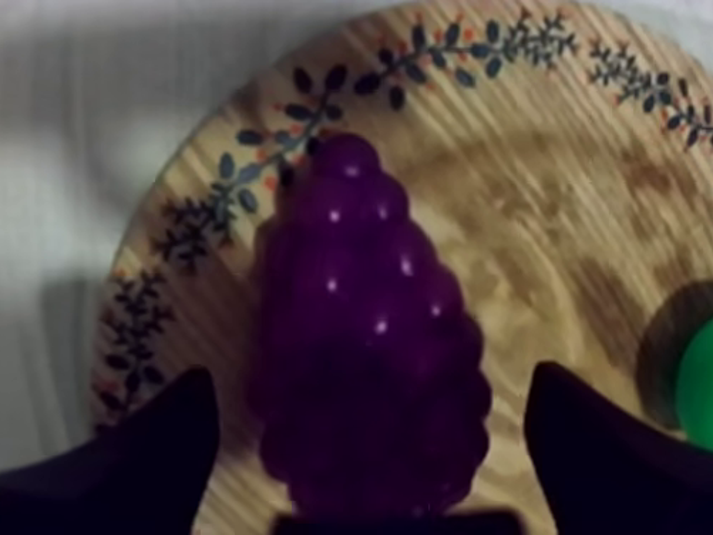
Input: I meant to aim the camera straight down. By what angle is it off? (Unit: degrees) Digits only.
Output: 12
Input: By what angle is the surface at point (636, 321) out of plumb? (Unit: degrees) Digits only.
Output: 89
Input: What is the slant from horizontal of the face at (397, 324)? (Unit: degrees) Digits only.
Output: 12
